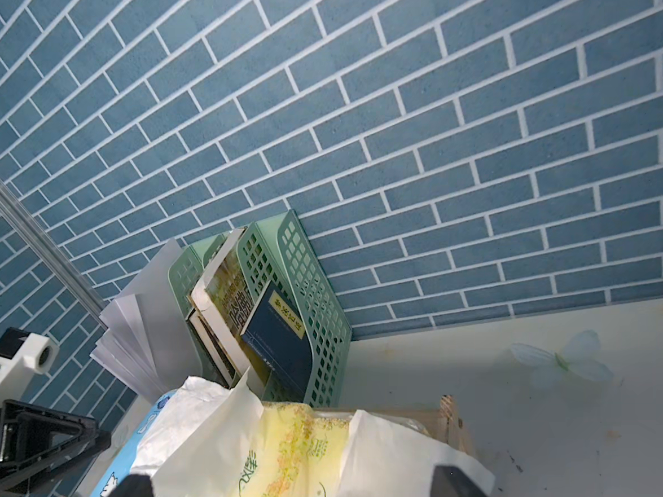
### Checking alignment with the yellow pack at <263, 496>: does the arm go left or right? Tell me briefly.
From the hand's current position, the yellow pack at <263, 496> is to the left.

### How far does the arm still need to advance before the fingertips are even with the yellow pack at <263, 496>? Tell me briefly.
The approach depth from the fingertips to the yellow pack at <263, 496> is about 0.107 m.

